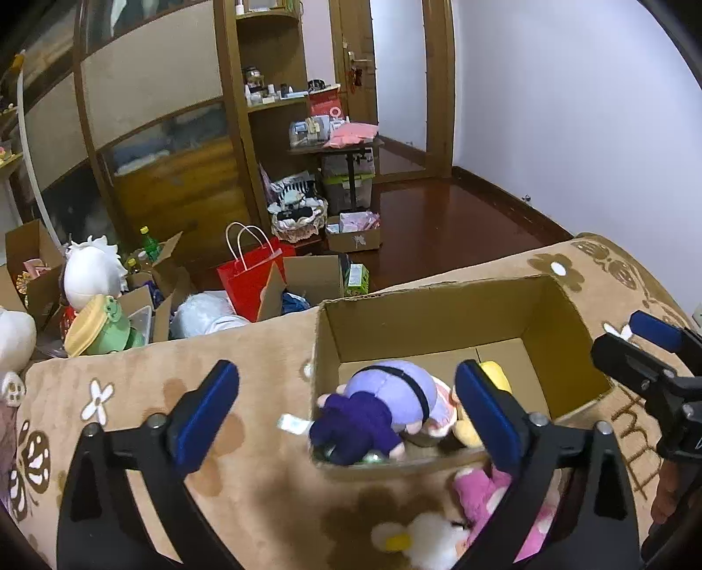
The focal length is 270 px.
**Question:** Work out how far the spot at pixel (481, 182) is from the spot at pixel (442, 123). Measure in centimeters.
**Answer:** 53.8 centimeters

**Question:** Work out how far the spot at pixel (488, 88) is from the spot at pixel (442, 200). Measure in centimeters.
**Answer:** 92.2 centimeters

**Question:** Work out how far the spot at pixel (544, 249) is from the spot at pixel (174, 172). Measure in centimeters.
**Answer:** 137.1 centimeters

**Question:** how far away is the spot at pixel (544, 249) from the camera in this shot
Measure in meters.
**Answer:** 0.460 meters

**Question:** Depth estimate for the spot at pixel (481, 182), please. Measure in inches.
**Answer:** 68.9 inches

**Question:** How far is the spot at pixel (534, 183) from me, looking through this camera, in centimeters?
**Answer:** 129.1 centimeters

